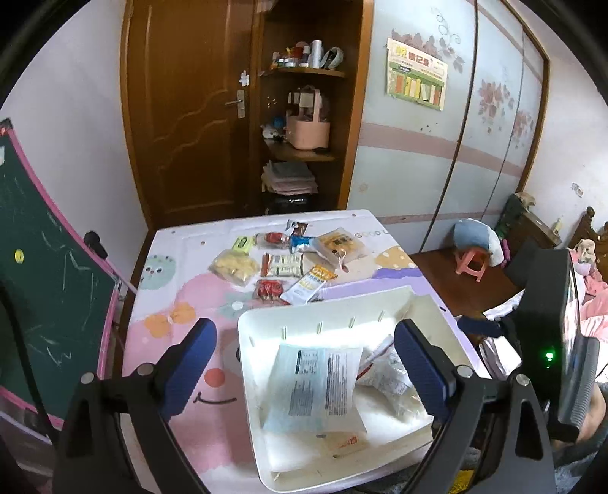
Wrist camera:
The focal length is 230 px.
The range from the camera to the spot at <491, 330> is 16.4 cm.
The depth of the spot at <358, 322> is 39.5 cm.
Relative to the camera, the spot at <423, 241> sits at a depth of 157.3 cm.
The spot at <154, 332> has a depth from the camera of 35.6 cm.
Checking the spot at <239, 83> against the spot at <243, 138>, the farther from the camera turns out to be the spot at <243, 138>.
Going straight from the spot at <423, 241> to the spot at <235, 306> covers 155.5 cm.
In camera coordinates, the spot at <235, 306> has a depth of 42.4 cm.
Taking depth into account, the spot at <358, 322> and the spot at <491, 330> are 25.0 cm apart.
